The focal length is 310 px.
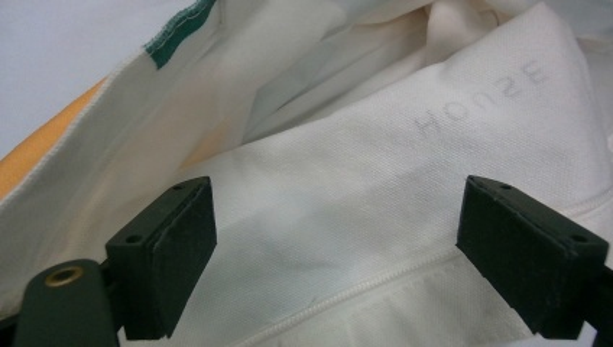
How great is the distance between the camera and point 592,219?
0.113 meters

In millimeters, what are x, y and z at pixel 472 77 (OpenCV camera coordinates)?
(68, -39, 126)

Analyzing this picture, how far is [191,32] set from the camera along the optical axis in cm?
9.5

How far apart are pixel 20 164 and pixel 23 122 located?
4.25 inches

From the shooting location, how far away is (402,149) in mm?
120

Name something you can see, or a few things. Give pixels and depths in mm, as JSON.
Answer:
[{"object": "bag cloth", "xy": [362, 180], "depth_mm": 124}]

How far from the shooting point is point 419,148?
119 mm

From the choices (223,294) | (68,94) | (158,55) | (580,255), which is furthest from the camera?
(68,94)

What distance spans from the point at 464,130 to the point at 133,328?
12.0 centimetres

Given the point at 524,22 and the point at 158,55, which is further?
the point at 524,22

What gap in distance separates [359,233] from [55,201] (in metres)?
0.100

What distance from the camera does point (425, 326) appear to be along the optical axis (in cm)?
11.7

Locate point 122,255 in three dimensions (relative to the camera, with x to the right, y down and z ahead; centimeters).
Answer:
(-3.5, 1.6, 5.9)

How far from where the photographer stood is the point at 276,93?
0.186 metres

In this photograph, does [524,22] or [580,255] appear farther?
[524,22]

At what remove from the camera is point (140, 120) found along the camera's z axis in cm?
10.1

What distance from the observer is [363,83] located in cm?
21.7

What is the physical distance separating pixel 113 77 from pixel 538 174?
14.2 cm
